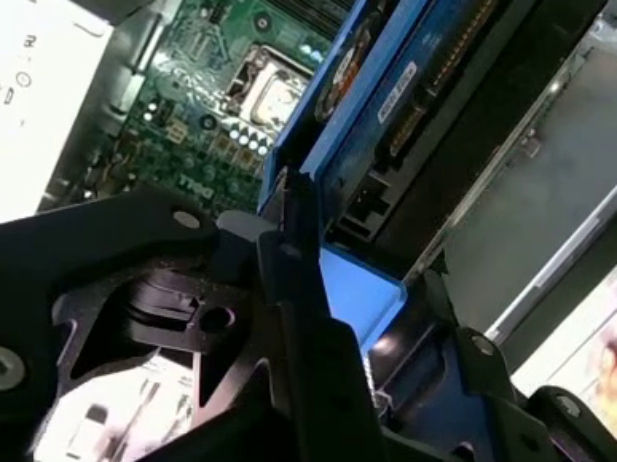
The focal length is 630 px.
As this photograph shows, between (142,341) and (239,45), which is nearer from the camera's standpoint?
(142,341)

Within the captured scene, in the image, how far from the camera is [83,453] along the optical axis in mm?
572

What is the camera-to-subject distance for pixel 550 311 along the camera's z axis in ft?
1.054

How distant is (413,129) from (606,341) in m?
0.490

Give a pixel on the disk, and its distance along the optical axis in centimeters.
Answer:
(442, 74), 13.1 centimeters

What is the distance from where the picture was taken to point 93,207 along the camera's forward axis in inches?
3.93

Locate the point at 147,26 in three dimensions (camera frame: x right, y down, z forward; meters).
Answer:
(-0.102, -0.130, 0.411)

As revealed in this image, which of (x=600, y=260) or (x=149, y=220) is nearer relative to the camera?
(x=149, y=220)

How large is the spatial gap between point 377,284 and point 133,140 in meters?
0.343

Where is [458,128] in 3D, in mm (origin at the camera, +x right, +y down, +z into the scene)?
(32, -22, 135)

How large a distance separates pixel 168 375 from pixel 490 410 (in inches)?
18.61

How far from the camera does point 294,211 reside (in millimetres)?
133

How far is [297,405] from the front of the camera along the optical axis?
78 mm

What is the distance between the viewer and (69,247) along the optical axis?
0.292ft

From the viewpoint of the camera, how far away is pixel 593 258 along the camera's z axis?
1.015ft

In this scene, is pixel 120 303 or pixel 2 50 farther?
pixel 2 50

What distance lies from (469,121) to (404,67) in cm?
1.9

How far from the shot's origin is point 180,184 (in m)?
0.453
